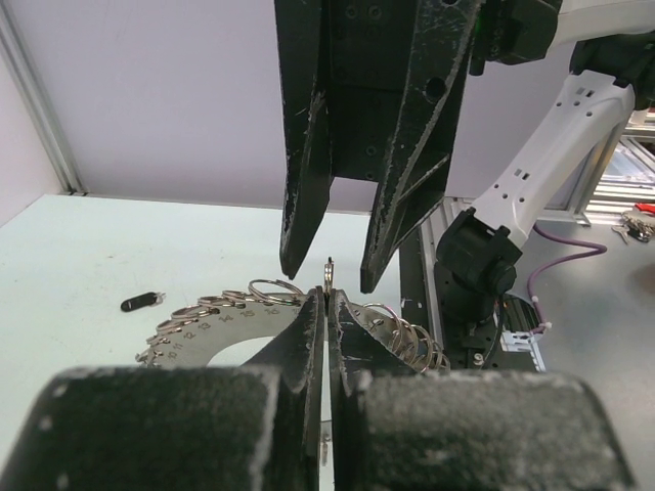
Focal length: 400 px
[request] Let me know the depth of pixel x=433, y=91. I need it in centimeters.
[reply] 15.0 cm
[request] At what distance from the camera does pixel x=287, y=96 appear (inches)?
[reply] 6.6 in
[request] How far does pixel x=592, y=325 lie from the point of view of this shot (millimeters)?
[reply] 533 mm
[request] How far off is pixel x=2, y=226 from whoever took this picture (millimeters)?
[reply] 697 mm
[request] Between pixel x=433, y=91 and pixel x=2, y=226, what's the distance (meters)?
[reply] 0.825 m
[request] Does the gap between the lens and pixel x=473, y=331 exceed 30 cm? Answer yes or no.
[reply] yes
